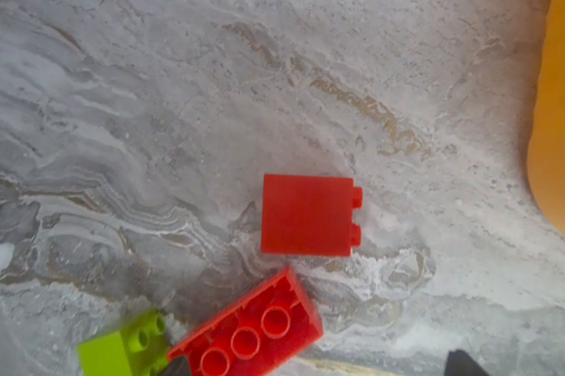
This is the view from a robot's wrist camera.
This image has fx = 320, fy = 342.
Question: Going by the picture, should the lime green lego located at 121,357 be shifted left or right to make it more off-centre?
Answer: Left.

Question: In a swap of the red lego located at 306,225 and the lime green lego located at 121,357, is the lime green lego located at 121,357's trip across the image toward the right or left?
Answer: Right.

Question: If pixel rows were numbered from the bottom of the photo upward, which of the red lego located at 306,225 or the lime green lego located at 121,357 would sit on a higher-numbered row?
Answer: The red lego.

